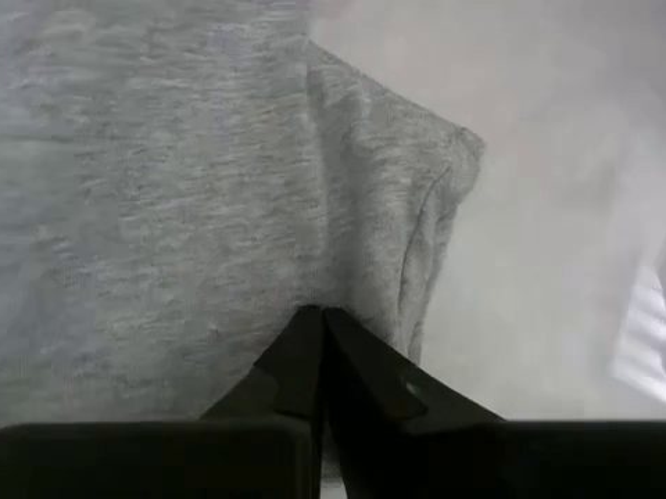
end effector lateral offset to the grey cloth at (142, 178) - 4.1 centimetres left.
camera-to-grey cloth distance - 10.1 centimetres.
